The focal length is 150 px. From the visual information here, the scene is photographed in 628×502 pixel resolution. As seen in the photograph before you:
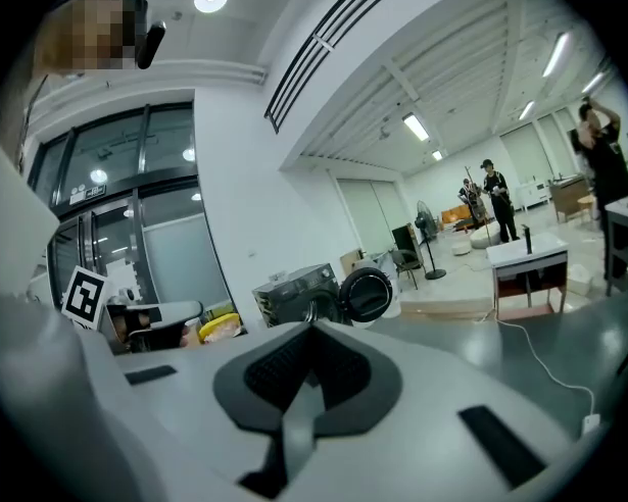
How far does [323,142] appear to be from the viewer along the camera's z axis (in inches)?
87.81

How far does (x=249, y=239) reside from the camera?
1.785m

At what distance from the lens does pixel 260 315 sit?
1694 millimetres

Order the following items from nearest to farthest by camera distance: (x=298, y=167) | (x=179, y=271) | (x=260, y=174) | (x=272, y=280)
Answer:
(x=272, y=280), (x=179, y=271), (x=260, y=174), (x=298, y=167)

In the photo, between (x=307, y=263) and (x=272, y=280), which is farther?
(x=307, y=263)

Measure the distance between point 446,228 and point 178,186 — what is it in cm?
683.7

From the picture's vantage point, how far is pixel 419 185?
4501 mm

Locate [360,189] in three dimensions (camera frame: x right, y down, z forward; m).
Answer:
(1.188, -1.551, 3.623)

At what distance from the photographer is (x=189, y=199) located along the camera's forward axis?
1735mm

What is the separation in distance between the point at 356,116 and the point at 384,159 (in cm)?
224.7

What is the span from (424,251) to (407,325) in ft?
10.370

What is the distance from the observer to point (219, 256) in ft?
5.111

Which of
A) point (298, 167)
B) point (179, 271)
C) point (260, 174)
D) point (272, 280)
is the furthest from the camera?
point (298, 167)

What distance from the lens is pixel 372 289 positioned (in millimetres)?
1225

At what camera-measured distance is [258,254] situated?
182.3cm

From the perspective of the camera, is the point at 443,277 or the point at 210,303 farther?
the point at 443,277

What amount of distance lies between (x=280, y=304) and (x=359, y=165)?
12.395 feet

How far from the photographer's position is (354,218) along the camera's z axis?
322.1cm

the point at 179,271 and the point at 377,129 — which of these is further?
the point at 377,129

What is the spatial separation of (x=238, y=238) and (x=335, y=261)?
1.497 m

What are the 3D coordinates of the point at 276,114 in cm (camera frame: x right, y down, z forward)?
(-63.5, -232.0, 204.4)

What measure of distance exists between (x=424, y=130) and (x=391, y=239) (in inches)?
106.80

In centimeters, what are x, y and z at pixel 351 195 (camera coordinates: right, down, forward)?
(86.8, -127.1, 334.5)
